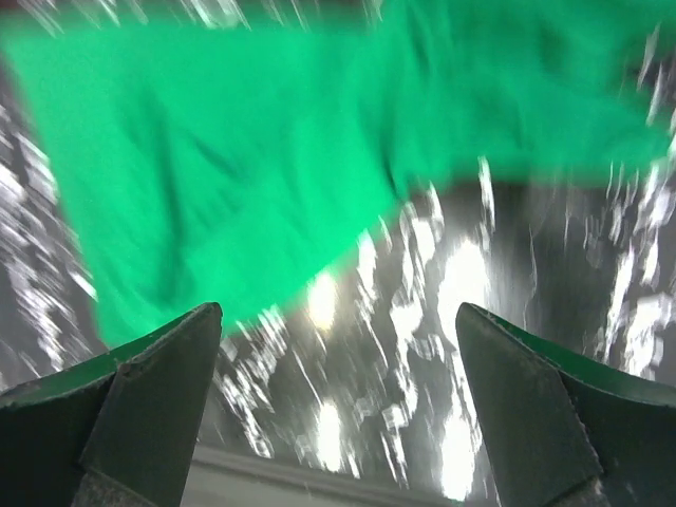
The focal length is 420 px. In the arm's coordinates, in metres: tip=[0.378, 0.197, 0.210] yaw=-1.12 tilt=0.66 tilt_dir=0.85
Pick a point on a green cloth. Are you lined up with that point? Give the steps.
Green cloth: at (226, 161)
Going straight down, the gripper lands at: (413, 218)
Error right in the picture ≈ -0.162 m
Error up in the picture ≈ 0.045 m
Picture right, in the arm's axes = (cos(yaw), sin(yaw)) = (cos(-1.12), sin(-1.12)) = (0.436, -0.900)
Picture up, in the arm's axes = (-sin(yaw), cos(yaw)) = (0.900, 0.436)
Move = error right × picture right + error up × picture up = -0.162 × (0.436, -0.900) + 0.045 × (0.900, 0.436) = (-0.030, 0.165) m
Goal = tip + move = (0.378, 0.197) + (-0.030, 0.165) = (0.348, 0.362) m
Length of the move = √((-0.030)² + 0.165²) = 0.168 m
Lined up (within 0.02 m)? 0.168 ≥ 0.02, so no
